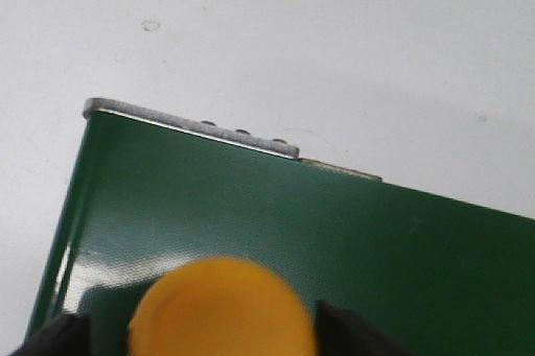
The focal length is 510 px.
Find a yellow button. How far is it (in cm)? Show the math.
Pixel: (223, 341)
Endpoints: (130, 352), (316, 352)
Span in pixels = 316 - 130 = 186 px
Physical span ≈ 4.2 cm
Depth = focal length * physical span / span in pixels = 510 * 4.2 / 186 = 11.5 cm
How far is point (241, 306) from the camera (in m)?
0.115
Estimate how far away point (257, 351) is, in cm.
11.2
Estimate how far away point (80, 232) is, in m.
0.181
